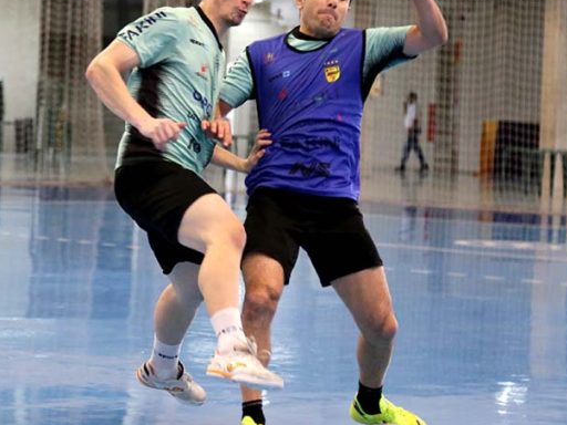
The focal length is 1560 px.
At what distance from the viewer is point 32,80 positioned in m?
45.8

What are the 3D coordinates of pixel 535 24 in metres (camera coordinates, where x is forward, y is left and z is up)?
(39.09, -6.31, 4.71)

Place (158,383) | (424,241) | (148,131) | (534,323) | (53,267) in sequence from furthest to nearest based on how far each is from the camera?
(424,241)
(53,267)
(534,323)
(158,383)
(148,131)

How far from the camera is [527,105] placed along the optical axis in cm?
4117

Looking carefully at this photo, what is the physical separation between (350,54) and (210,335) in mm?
3694

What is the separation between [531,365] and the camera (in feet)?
30.3

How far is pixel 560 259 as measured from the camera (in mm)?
16994

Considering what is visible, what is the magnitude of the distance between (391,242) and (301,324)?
761 cm

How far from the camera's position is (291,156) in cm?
648

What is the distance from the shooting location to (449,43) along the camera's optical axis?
42.8 metres

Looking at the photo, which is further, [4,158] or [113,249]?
[4,158]

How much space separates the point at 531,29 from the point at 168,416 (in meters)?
33.4

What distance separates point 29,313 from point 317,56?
472cm

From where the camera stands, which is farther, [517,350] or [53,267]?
[53,267]

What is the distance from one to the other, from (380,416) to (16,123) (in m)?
36.4

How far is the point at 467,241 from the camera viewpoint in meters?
18.9

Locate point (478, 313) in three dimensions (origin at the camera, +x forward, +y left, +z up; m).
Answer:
(11.73, -1.47, -0.76)

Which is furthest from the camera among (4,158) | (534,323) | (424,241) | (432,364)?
(4,158)

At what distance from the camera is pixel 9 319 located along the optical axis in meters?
10.3

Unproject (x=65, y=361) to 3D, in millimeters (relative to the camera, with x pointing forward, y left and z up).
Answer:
(8633, 1210, -828)

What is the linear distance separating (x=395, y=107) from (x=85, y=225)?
971 inches

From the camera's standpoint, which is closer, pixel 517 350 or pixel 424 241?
pixel 517 350

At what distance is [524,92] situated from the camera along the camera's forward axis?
1609 inches
